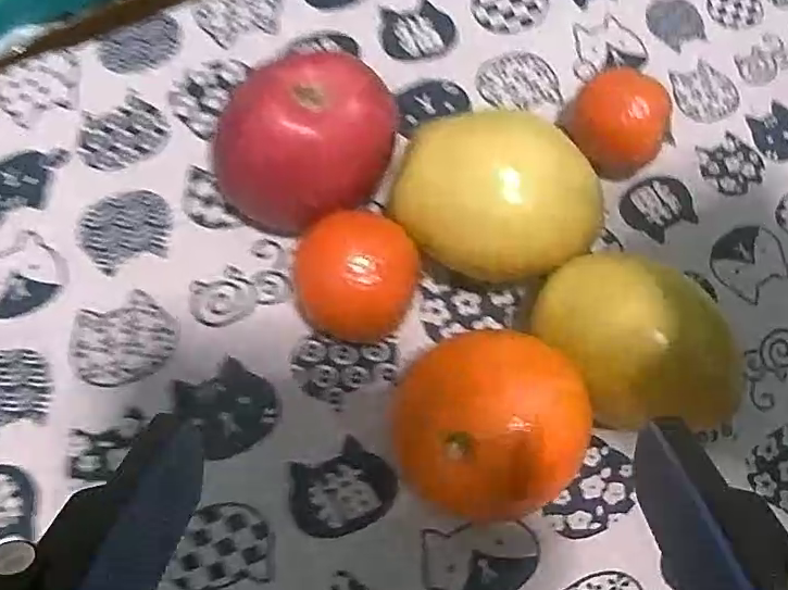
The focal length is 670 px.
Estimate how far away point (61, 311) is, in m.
0.236
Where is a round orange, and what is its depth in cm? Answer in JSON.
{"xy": [495, 419], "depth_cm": 18.7}
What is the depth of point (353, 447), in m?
0.232
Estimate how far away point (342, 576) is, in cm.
20.8
